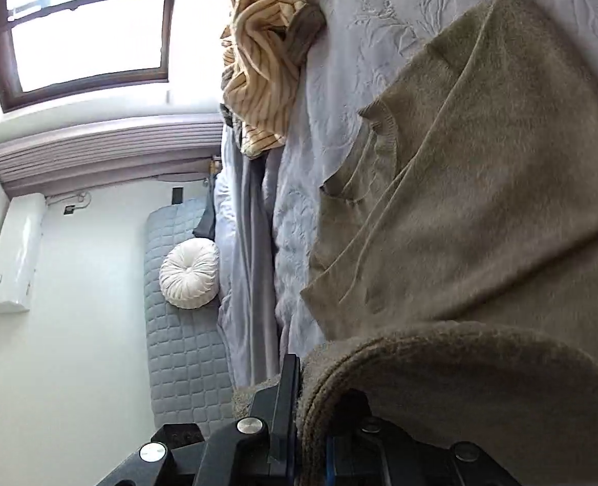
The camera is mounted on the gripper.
Judge whether the spot at pixel [533, 222] lies more than 6 centimetres away from the camera. Answer yes or no.
Answer:
yes
Need to know if the spot at pixel [156, 112] is further from the camera than the spot at pixel [442, 210]. Answer yes or no.
Answer:
yes
is the spot at pixel [424, 79] further away than 40 centimetres from cam
Answer yes or no.
Answer:
no
Can you tell if the spot at pixel [143, 199] is closer to the camera than the spot at pixel [404, 319]? Answer yes or no.
Answer:
no
Could you tell me how far apart the spot at pixel [44, 320] and the spot at pixel [143, 199] really are? Measure in centimetres. Roughly is fine. Say it as you would aloud.
Answer:
one hundred eight centimetres
